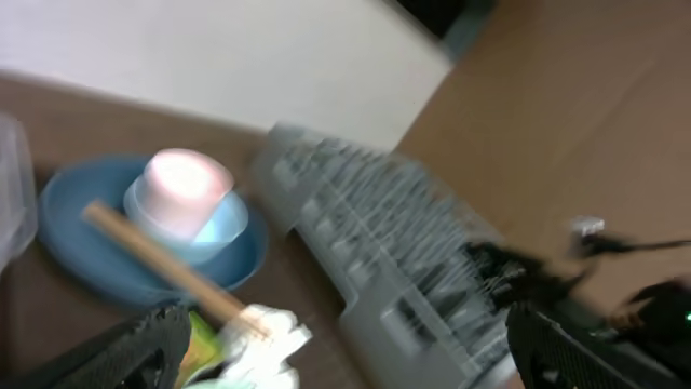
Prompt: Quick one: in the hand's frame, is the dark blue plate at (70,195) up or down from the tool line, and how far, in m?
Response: 0.071 m down

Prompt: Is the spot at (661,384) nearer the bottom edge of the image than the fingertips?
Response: yes

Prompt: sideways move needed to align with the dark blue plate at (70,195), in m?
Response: 0.260 m to the left

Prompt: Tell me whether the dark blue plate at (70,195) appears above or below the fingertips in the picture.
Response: above

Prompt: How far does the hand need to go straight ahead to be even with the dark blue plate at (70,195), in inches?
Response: 8.7 in

